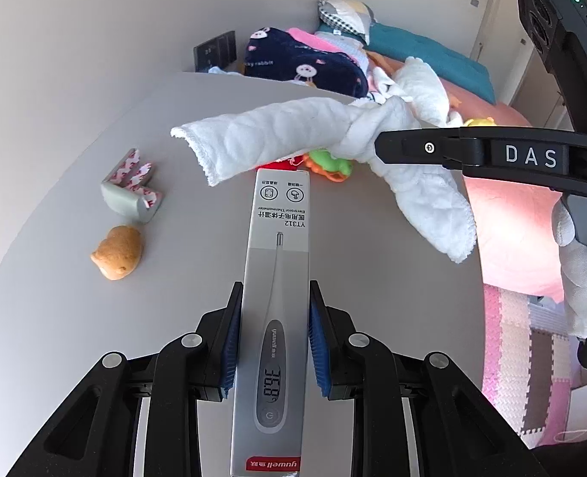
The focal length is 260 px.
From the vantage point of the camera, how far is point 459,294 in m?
0.202

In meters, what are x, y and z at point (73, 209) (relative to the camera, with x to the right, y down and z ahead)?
(-0.228, -0.029, 0.203)

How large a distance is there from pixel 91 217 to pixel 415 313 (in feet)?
0.999

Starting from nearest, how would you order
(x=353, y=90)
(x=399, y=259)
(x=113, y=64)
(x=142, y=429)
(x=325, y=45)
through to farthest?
1. (x=142, y=429)
2. (x=399, y=259)
3. (x=113, y=64)
4. (x=353, y=90)
5. (x=325, y=45)

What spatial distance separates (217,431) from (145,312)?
0.098 m

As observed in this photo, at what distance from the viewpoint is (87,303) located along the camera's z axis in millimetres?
158

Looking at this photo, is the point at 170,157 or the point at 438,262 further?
the point at 170,157

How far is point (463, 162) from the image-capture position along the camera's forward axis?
77 mm

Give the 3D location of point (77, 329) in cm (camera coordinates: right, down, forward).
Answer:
(-16.6, 7.2, 14.4)

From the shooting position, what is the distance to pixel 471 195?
0.755m

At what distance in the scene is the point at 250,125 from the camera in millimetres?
110

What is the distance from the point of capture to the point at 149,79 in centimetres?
32.3

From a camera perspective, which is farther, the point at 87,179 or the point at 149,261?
the point at 87,179

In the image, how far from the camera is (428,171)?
14.6 centimetres

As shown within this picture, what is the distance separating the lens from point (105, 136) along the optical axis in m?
0.270

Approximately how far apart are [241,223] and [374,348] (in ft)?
0.540

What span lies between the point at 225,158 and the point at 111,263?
0.123 m

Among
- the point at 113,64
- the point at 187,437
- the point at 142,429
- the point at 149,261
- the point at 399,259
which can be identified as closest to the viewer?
the point at 187,437

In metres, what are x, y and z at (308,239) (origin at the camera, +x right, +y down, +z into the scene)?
(0.006, 0.001, 0.112)

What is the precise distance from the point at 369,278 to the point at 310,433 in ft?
0.406

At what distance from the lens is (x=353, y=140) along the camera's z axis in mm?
139

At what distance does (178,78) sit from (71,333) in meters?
0.431

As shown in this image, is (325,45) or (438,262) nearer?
(438,262)
